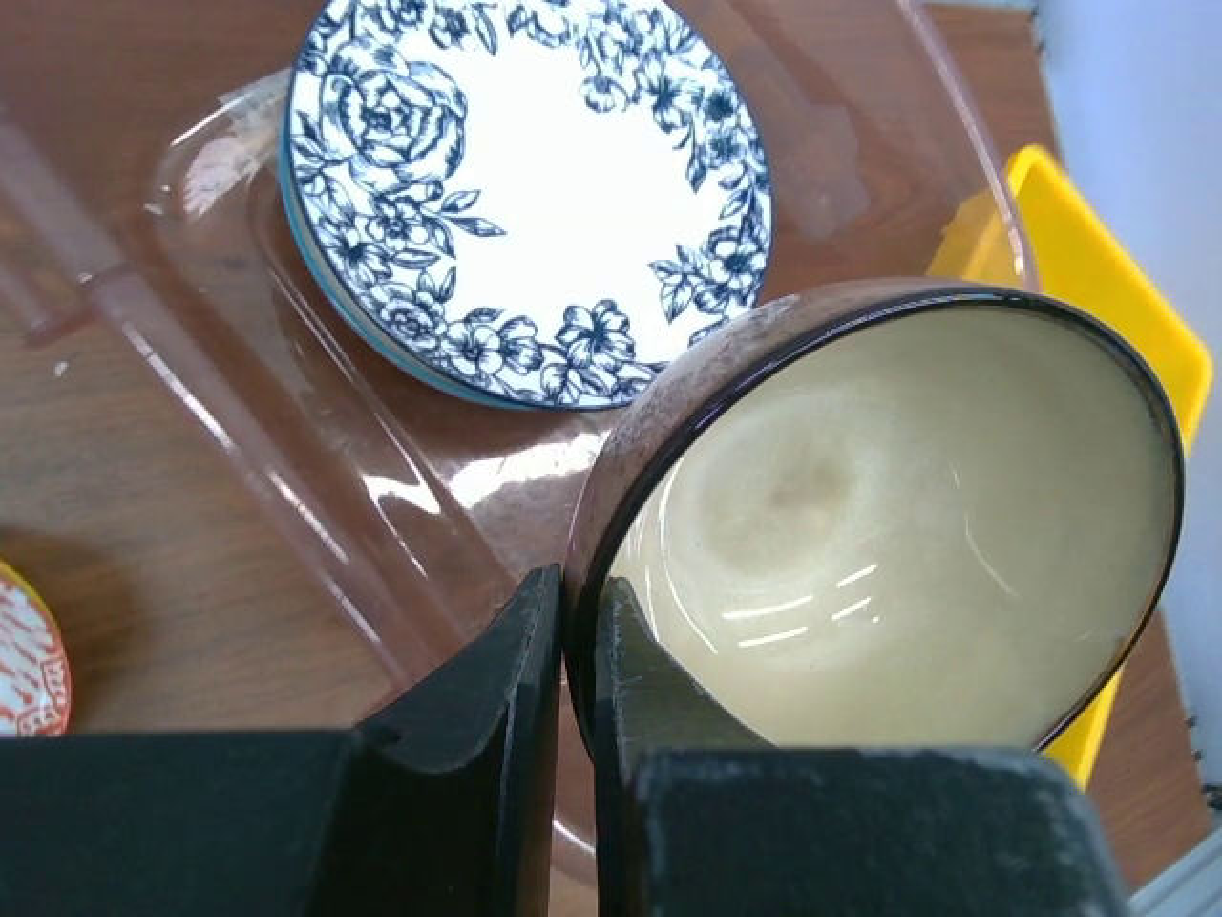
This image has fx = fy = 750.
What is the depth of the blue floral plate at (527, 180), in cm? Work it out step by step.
Physical size: about 21.2 cm
Opposite edges: (296, 204), (770, 204)
Size in the image = 770 - 296 = 474 px
Depth = focal length * physical size / size in the image = 750 * 21.2 / 474 = 33.5 cm
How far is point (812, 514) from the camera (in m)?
0.198
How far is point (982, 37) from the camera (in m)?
0.596
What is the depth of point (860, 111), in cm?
52.3
